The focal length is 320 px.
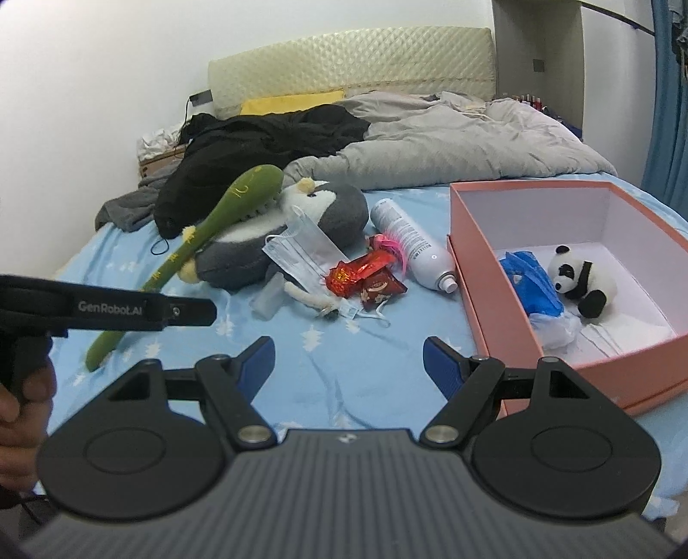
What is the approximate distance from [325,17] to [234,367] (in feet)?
7.047

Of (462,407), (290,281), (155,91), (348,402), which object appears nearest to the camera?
(462,407)

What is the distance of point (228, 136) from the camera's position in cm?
68.0

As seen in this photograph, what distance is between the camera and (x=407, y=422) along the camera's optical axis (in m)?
0.270

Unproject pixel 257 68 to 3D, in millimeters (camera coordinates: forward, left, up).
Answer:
(1669, 573, 1235)

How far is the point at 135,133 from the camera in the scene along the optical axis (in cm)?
155.4

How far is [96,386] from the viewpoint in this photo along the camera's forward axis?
0.323 m

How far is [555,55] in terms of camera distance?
1.389 m

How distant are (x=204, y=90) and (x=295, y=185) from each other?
6.226 feet

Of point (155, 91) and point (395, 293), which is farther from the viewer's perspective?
point (155, 91)

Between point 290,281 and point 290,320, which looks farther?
point 290,281

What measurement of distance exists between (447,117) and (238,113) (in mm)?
1434

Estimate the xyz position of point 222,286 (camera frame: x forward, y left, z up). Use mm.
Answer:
(455, 191, -30)

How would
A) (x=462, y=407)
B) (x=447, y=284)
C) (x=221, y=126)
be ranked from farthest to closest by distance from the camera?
(x=221, y=126)
(x=447, y=284)
(x=462, y=407)

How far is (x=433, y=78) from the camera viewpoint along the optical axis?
1.665m

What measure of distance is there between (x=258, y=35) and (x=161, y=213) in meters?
1.649

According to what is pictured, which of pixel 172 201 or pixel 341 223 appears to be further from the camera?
pixel 172 201

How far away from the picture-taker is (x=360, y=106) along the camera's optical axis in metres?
1.051

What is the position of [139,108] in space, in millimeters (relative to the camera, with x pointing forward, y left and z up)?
(1522, 1329, 997)

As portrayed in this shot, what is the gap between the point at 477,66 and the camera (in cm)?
160.0

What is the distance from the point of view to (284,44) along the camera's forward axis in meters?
1.591

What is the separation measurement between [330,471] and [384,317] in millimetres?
357

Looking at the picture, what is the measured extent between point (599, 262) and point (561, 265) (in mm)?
153
